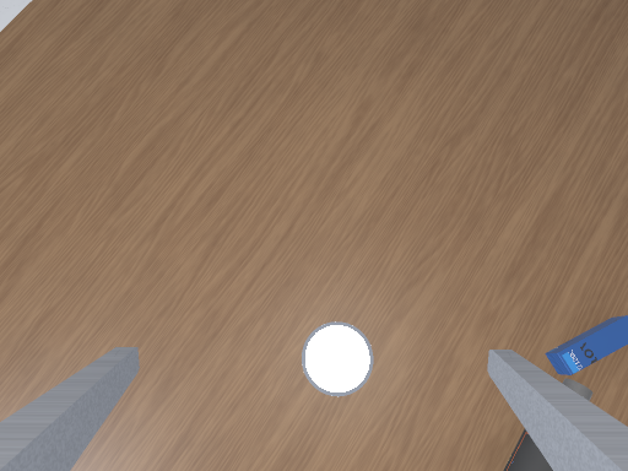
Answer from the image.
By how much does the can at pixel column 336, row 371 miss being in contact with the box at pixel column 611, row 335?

About 22.2 centimeters.

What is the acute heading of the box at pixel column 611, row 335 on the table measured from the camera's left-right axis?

About 26°.

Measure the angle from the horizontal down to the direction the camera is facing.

About 73°.

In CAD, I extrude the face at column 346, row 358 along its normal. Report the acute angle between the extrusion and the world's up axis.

About 0°.

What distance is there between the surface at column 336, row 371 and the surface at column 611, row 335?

About 33.8 centimeters.

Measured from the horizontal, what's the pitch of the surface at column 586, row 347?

About 1°.

